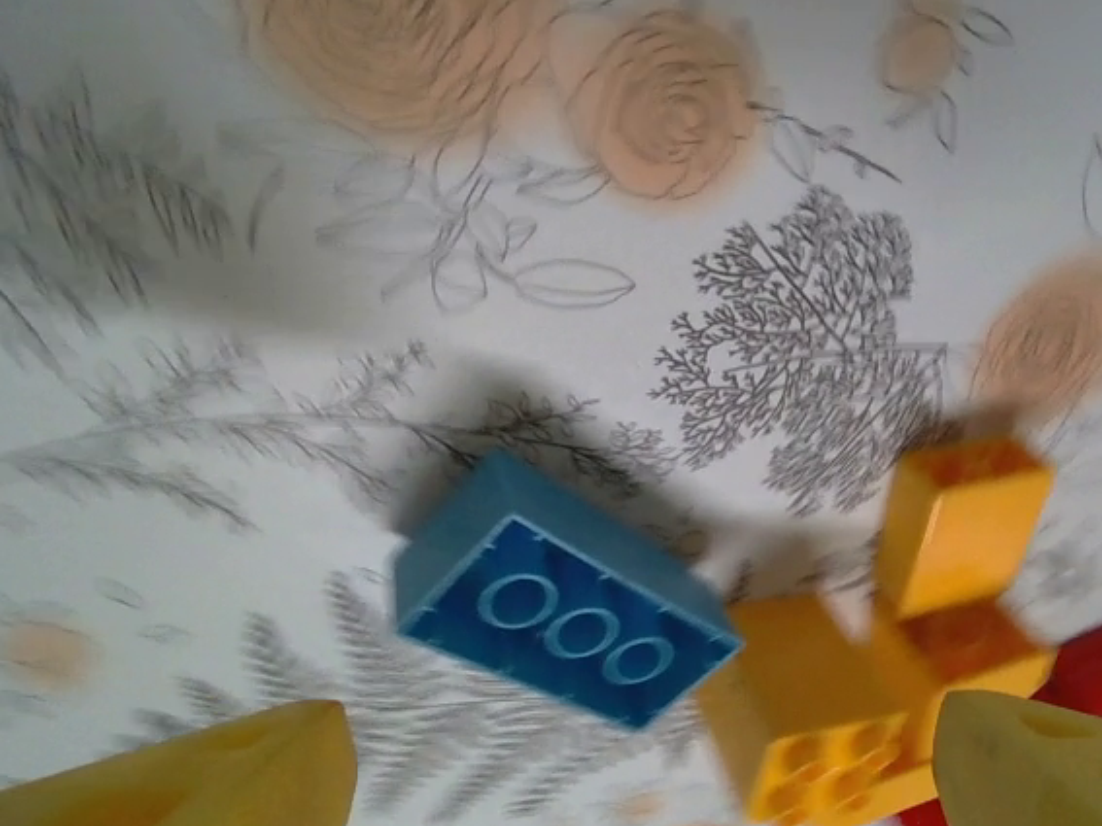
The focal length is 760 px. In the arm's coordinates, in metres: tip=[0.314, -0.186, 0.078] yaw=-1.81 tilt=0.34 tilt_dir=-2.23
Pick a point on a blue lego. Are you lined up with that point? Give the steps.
Blue lego: pixel (519, 582)
Spot straight below the gripper: (558, 515)
Gap right in the image ≈ -0.008 m
Gap up in the image ≈ -0.013 m
Image right, in the arm's axes = (cos(yaw), sin(yaw)) = (cos(-1.81), sin(-1.81)) = (-0.237, -0.972)
Image up, in the arm's axes = (-sin(yaw), cos(yaw)) = (0.972, -0.237)
Move = gap right × image right + gap up × image up = -0.008 × (-0.237, -0.972) + (-0.013) × (0.972, -0.237) = (-0.011, 0.011) m
Target = tip + move = (0.314, -0.186) + (-0.011, 0.011) = (0.303, -0.175) m
Length of the move = √((-0.011)² + 0.011²) = 0.016 m
Lined up (within 0.02 m)? 0.016 < 0.02, so yes
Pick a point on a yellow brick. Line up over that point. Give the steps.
Yellow brick: pixel (964, 500)
Spot straight below the gripper: (558, 515)
Gap right in the image ≈ 0.089 m
Gap up in the image ≈ -0.020 m
Image right, in the arm's axes = (cos(yaw), sin(yaw)) = (cos(-1.81), sin(-1.81)) = (-0.237, -0.972)
Image up, in the arm's axes = (-sin(yaw), cos(yaw)) = (0.972, -0.237)
Move = gap right × image right + gap up × image up = 0.089 × (-0.237, -0.972) + (-0.020) × (0.972, -0.237) = (-0.041, -0.082) m
Target = tip + move = (0.314, -0.186) + (-0.041, -0.082) = (0.273, -0.268) m
Length of the move = √((-0.041)² + (-0.082)²) = 0.092 m
Lined up before the move (within 0.02 m)? 0.092 ≥ 0.02, so no
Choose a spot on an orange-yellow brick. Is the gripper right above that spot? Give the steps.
Orange-yellow brick: pixel (801, 718)
Spot straight below the gripper: (558, 515)
Gap right in the image ≈ 0.044 m
Gap up in the image ≈ -0.054 m
Image right, in the arm's axes = (cos(yaw), sin(yaw)) = (cos(-1.81), sin(-1.81)) = (-0.237, -0.972)
Image up, in the arm's axes = (-sin(yaw), cos(yaw)) = (0.972, -0.237)
Move = gap right × image right + gap up × image up = 0.044 × (-0.237, -0.972) + (-0.054) × (0.972, -0.237) = (-0.063, -0.030) m
Target = tip + move = (0.314, -0.186) + (-0.063, -0.030) = (0.251, -0.216) m
Length of the move = √((-0.063)² + (-0.030)²) = 0.070 m
Lined up (within 0.02 m)? 0.070 ≥ 0.02, so no
